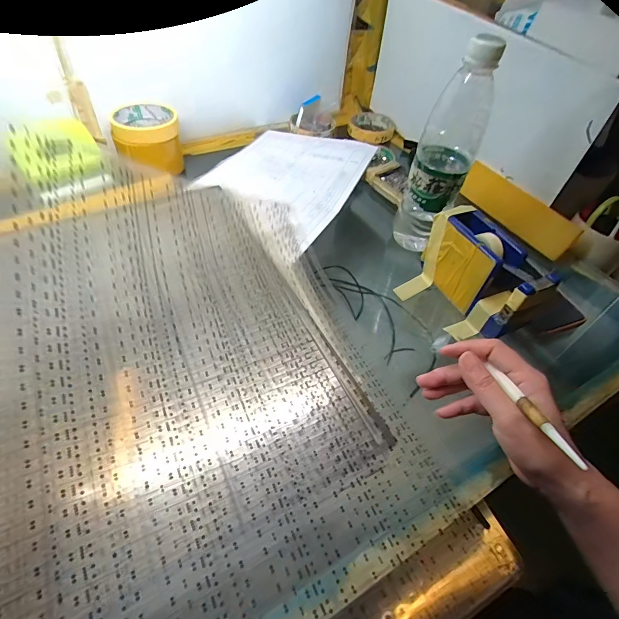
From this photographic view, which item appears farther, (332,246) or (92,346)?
(332,246)

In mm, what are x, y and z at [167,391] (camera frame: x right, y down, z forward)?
(-108, 63, 284)

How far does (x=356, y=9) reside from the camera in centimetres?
65.3

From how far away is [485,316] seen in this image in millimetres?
391

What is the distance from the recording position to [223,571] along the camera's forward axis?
23.6cm

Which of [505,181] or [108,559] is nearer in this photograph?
[108,559]

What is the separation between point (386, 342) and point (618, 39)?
46.8cm

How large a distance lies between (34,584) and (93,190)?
25.7 centimetres

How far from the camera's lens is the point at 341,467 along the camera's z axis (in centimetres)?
29.7

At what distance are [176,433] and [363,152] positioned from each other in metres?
0.514

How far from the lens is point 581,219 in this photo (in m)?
0.508

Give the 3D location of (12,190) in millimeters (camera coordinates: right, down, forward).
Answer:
(-191, -77, 240)

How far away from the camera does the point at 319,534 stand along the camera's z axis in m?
0.263

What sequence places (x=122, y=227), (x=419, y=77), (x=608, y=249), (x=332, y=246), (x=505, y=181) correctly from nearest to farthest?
(x=122, y=227)
(x=608, y=249)
(x=505, y=181)
(x=419, y=77)
(x=332, y=246)

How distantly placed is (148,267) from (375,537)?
273mm

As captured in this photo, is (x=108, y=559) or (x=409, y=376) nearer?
(x=108, y=559)

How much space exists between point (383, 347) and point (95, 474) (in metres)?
0.452

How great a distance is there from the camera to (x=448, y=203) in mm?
437

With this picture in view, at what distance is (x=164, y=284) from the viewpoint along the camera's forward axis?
1.041ft

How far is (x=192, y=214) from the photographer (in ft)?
1.200

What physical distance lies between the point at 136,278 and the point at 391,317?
1.454ft

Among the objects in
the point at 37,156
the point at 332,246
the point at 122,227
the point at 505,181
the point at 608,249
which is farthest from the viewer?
the point at 332,246

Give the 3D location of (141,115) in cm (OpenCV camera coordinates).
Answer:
(-25.3, -29.1, 56.1)
